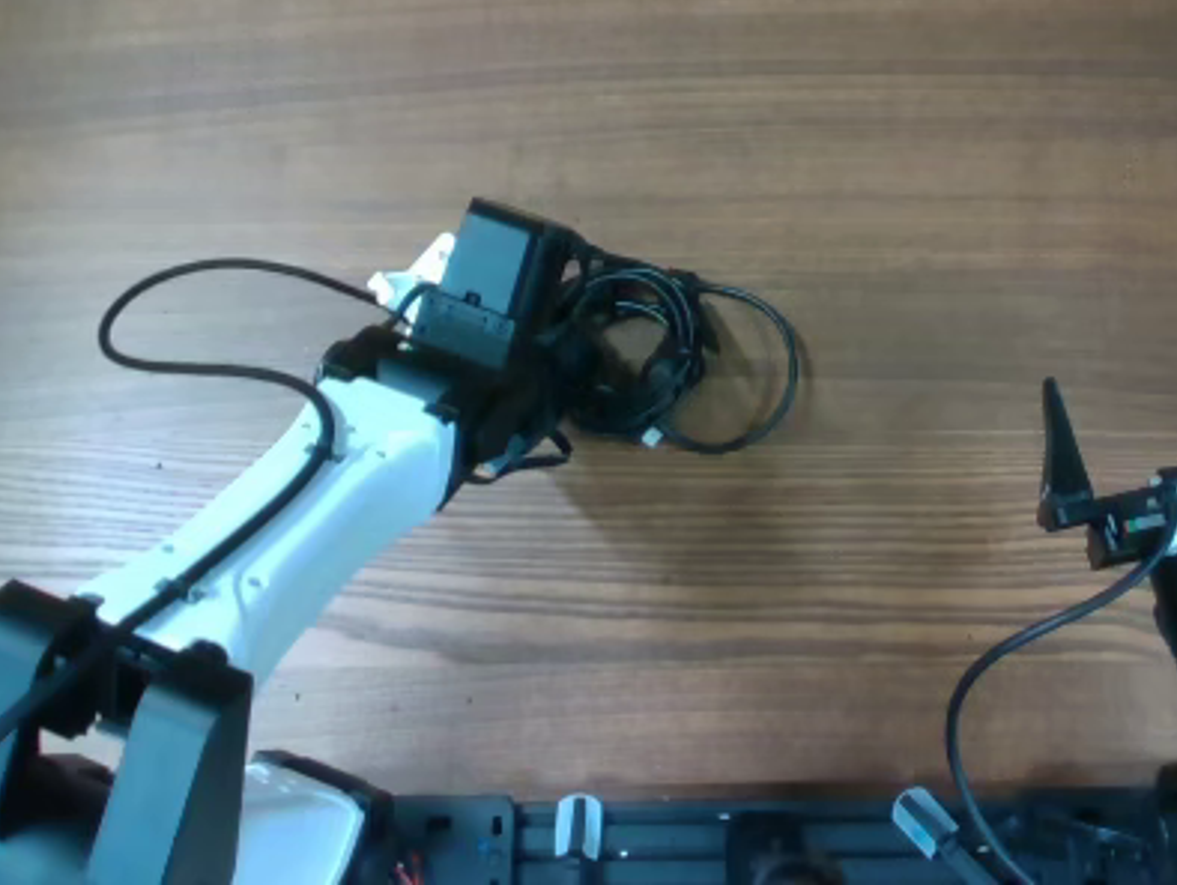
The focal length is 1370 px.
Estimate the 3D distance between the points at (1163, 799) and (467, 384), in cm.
41.9
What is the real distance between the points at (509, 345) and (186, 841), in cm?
29.7
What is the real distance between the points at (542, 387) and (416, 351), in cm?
12.9
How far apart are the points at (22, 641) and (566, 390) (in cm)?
39.2
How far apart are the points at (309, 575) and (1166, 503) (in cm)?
41.6
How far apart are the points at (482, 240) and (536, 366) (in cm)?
10.4
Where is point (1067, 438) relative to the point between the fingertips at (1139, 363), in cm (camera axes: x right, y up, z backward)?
-4.6, -3.9, 2.8
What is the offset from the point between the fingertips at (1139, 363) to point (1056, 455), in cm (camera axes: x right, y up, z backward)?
-5.4, -4.7, 3.3
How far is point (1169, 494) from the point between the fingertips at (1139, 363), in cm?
8.6
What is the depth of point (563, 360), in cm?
79.1
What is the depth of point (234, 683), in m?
0.433
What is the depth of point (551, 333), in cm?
79.1
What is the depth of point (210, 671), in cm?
43.5
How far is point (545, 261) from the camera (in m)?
0.689
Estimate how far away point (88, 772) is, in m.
0.492
